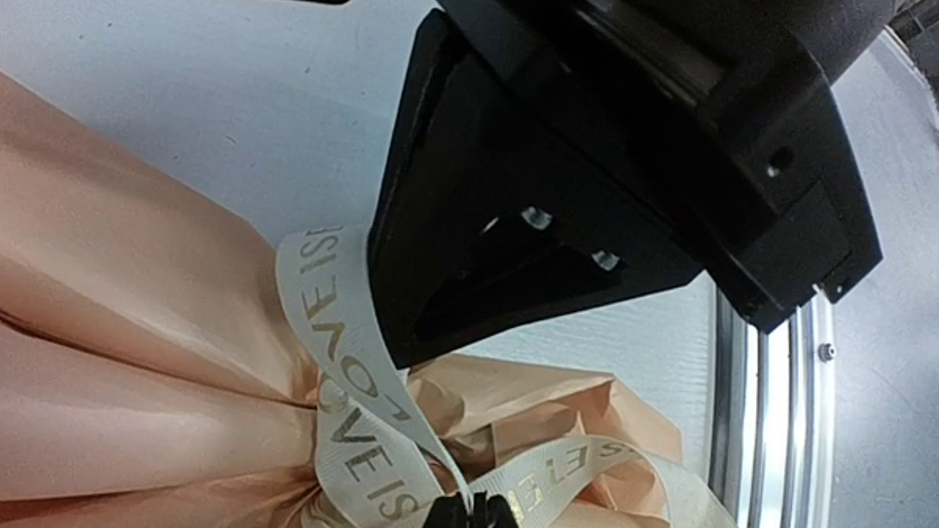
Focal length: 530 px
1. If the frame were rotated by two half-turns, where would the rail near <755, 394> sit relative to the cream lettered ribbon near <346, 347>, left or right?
right
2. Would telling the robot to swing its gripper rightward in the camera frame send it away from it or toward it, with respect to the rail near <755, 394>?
toward it
